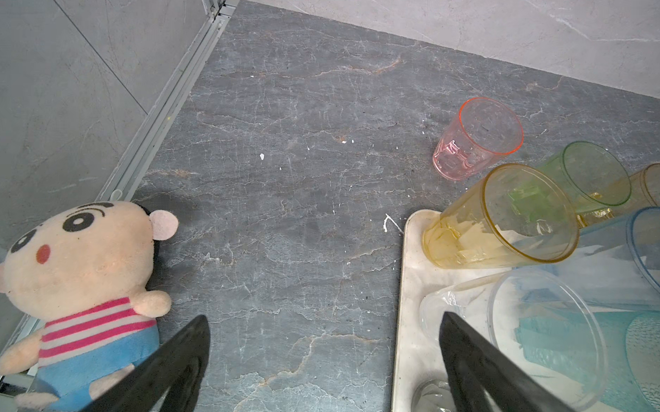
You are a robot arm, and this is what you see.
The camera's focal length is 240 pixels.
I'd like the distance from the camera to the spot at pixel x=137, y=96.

about 37.5 cm

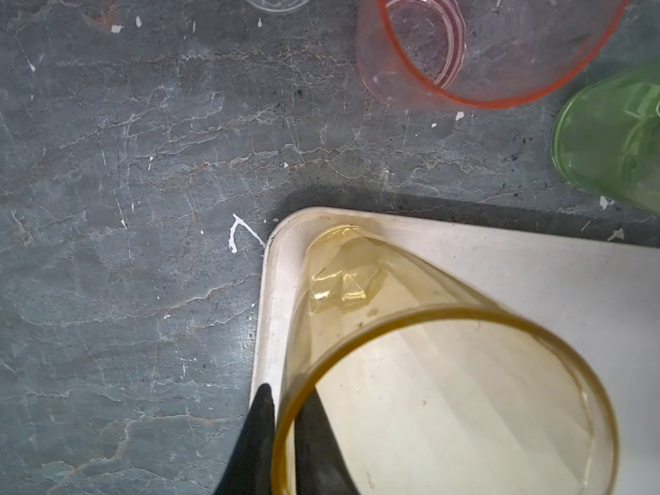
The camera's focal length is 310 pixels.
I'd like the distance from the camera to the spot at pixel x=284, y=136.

about 19.2 cm

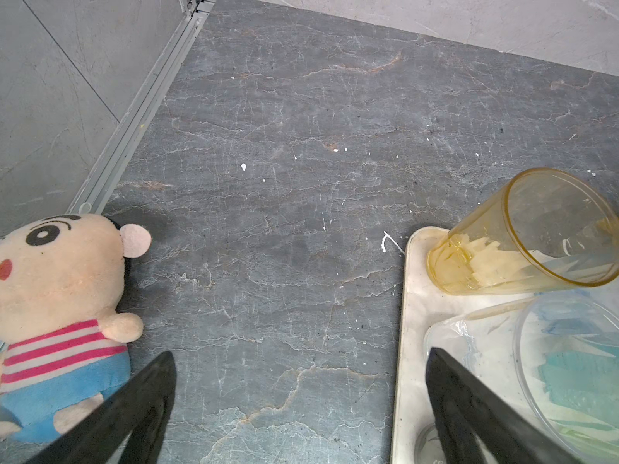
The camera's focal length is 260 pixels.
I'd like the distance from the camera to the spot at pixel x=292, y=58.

about 41.0 cm

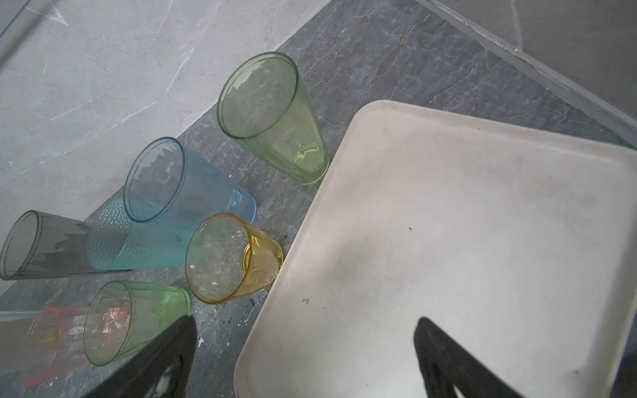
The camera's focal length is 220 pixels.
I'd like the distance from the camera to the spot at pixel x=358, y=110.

about 31.1 cm

